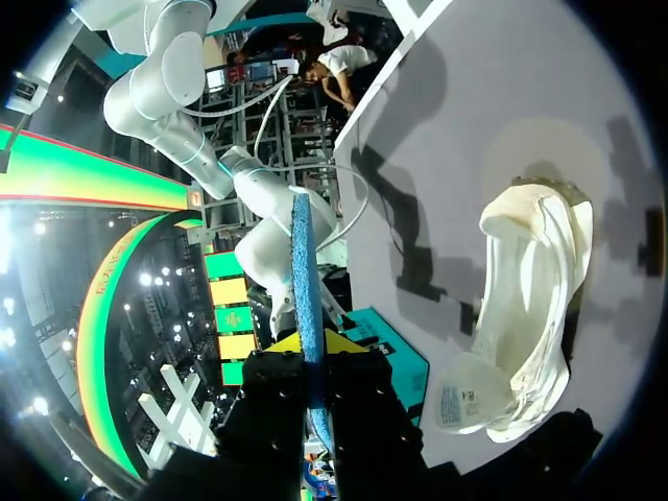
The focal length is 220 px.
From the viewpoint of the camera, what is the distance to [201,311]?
590.0 centimetres

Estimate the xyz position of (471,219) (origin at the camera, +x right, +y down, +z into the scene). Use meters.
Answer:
(0.196, -0.041, 0.252)

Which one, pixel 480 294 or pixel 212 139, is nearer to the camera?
pixel 480 294

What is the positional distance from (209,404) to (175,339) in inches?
87.73

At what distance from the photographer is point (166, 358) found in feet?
13.18

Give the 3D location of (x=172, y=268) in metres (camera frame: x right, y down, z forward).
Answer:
(-4.247, 0.520, 5.022)

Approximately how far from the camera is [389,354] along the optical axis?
17.69 inches

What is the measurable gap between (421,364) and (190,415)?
629.2cm

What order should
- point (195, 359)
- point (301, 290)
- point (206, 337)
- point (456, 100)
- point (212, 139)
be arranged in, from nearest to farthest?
1. point (301, 290)
2. point (456, 100)
3. point (212, 139)
4. point (195, 359)
5. point (206, 337)

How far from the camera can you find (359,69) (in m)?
1.38

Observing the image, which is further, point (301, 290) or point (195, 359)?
point (195, 359)

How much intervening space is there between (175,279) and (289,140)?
520.3 cm

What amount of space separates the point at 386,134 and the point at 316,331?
0.48 meters

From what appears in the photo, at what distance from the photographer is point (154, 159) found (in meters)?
4.17

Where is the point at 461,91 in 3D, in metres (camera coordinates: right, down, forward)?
(0.179, -0.210, 0.194)

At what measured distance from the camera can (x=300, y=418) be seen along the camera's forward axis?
5.7 cm

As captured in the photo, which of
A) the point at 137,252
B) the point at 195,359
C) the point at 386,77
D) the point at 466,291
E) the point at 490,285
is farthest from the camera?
the point at 195,359

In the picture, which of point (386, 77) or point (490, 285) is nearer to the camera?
point (490, 285)

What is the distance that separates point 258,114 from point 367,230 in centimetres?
223.5

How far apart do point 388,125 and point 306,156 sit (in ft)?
7.05

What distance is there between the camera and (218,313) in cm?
611.6

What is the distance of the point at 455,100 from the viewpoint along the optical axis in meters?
0.21

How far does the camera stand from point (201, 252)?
19.511 ft
